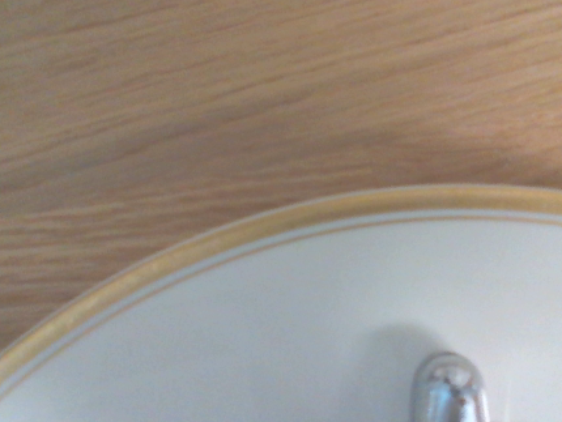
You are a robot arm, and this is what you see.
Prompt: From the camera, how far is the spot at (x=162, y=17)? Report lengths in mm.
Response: 159 millimetres

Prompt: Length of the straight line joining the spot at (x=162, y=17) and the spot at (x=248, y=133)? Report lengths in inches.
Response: 1.1 inches

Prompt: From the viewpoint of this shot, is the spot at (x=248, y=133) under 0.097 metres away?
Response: no

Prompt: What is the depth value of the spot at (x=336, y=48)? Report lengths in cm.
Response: 15.9 centimetres

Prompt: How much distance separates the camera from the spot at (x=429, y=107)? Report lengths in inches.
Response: 6.3 inches

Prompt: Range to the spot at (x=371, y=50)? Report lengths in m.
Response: 0.159 metres

